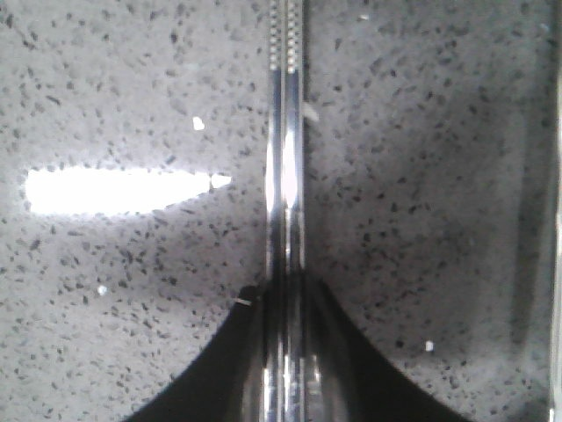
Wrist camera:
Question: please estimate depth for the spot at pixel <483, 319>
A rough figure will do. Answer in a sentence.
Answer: Measured from the camera, the spot at pixel <483, 319> is 13 centimetres away.

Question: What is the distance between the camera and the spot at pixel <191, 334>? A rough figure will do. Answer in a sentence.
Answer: The distance from the camera to the spot at pixel <191, 334> is 13 centimetres.

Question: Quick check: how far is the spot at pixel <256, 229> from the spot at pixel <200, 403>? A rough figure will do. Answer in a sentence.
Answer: The spot at pixel <256, 229> and the spot at pixel <200, 403> sit about 6 centimetres from each other.

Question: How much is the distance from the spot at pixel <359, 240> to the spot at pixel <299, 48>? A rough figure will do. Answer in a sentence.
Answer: The spot at pixel <359, 240> and the spot at pixel <299, 48> sit about 5 centimetres from each other.

